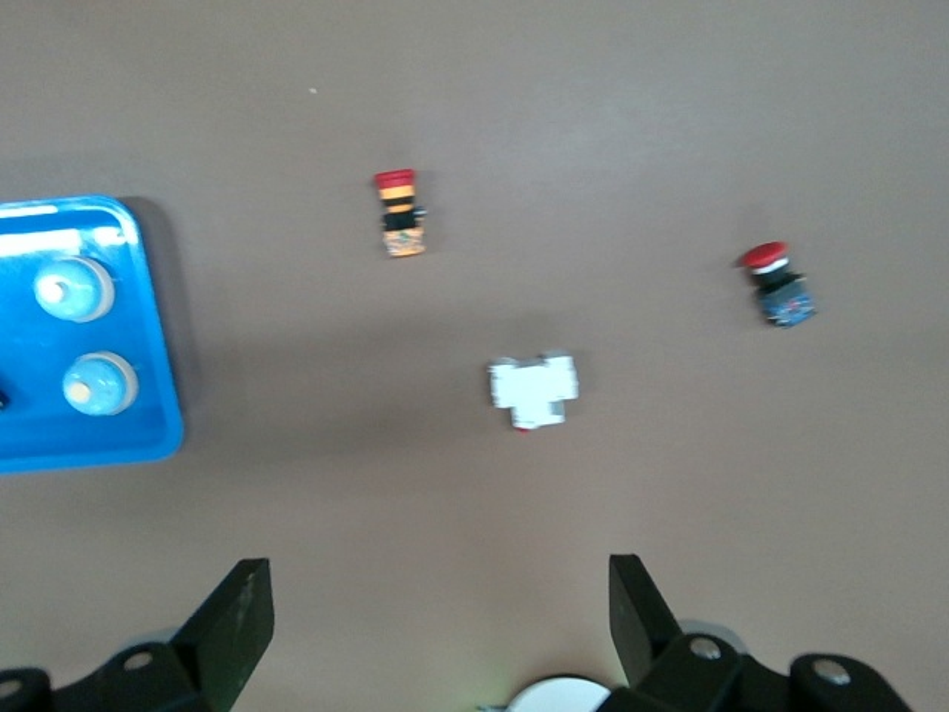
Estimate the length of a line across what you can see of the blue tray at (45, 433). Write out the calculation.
Actual size: about 26.4 cm
Edges: (69, 197), (93, 465)
Apparent size = sqrt((93 - 69)^2 + (465 - 197)^2) = 269 px
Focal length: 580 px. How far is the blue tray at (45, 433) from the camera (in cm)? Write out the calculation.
Distance = focal length * actual size / apparent size = 580 * 26.4 / 269 = 56.9 cm
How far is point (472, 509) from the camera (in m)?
0.625
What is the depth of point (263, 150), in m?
0.543
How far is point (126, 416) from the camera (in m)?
0.603
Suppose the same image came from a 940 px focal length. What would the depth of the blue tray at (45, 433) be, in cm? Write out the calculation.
Distance = focal length * actual size / apparent size = 940 * 26.4 / 269 = 92.3 cm
